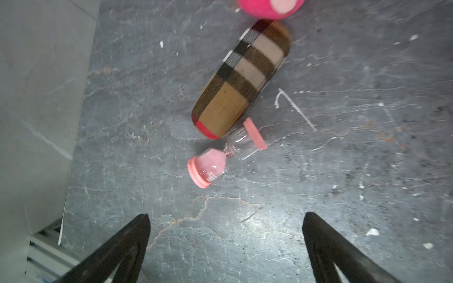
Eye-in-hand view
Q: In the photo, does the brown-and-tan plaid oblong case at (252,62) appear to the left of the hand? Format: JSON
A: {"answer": false}
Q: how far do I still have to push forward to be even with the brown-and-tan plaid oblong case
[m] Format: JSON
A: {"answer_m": 0.142}
